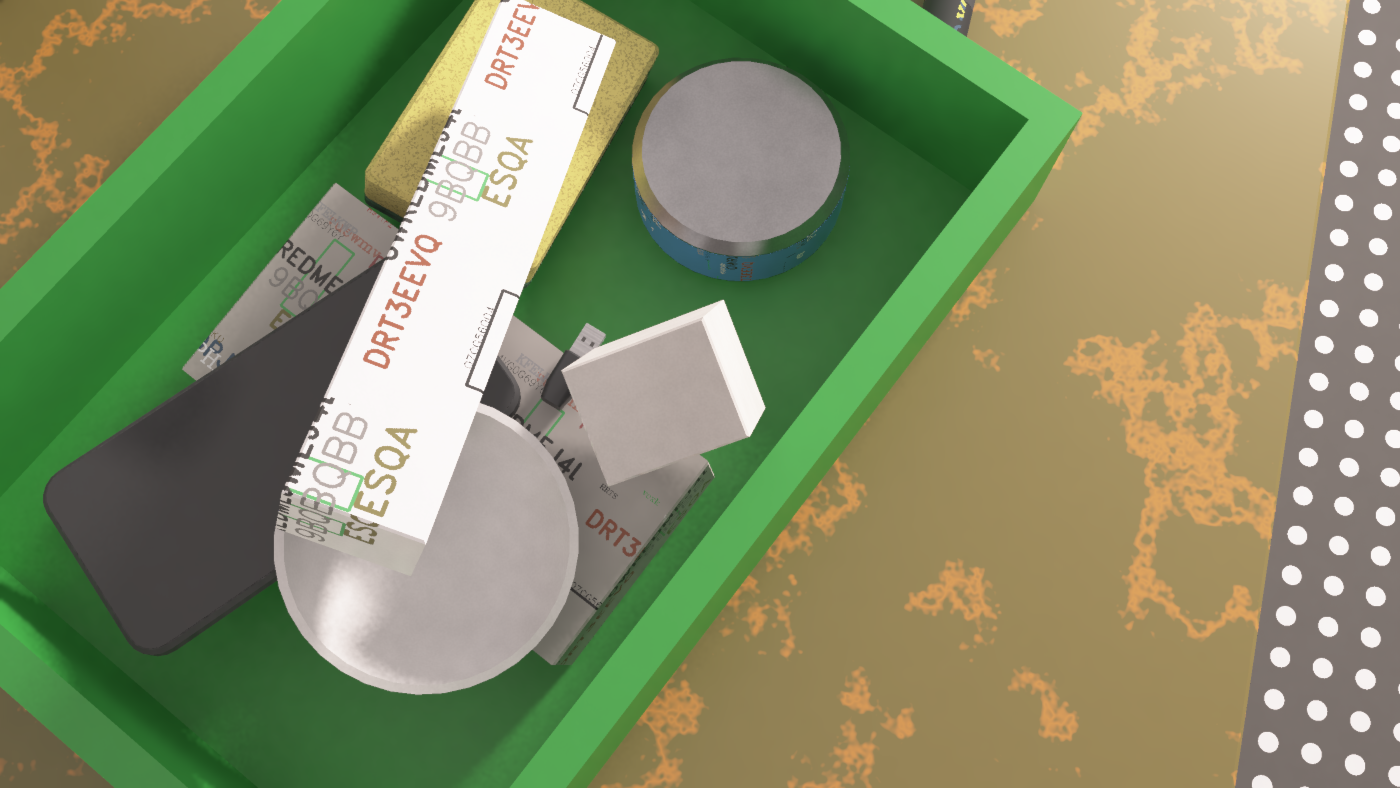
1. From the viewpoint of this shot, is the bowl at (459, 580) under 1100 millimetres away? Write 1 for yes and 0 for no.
1
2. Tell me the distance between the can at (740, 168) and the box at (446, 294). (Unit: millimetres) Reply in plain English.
~146 millimetres
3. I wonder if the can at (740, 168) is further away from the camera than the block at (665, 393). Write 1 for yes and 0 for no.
1
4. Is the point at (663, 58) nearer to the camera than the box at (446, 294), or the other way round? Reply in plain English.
The box at (446, 294), by the look of it.
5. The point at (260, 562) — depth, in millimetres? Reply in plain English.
Roughly 465 millimetres from the viewpoint.
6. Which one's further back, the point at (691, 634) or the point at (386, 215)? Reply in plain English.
Looks like the point at (386, 215).
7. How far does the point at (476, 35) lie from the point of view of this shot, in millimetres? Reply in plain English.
533 millimetres or so.
